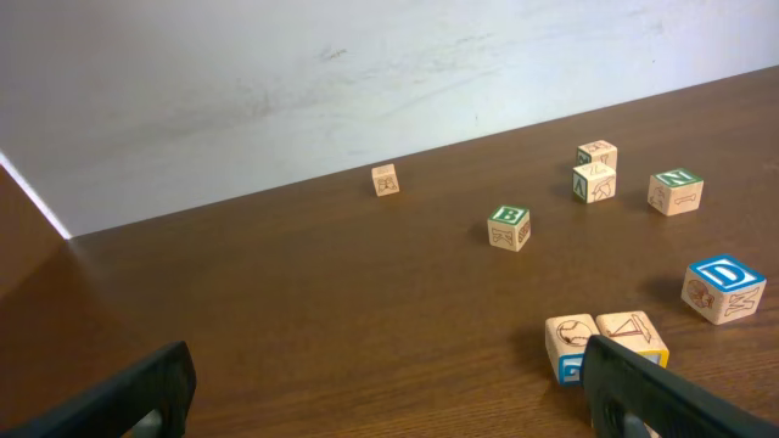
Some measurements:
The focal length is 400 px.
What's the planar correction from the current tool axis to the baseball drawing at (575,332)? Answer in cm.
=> 11.8 cm right and 10.3 cm down.
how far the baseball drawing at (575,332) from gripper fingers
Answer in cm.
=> About 20.0 cm.
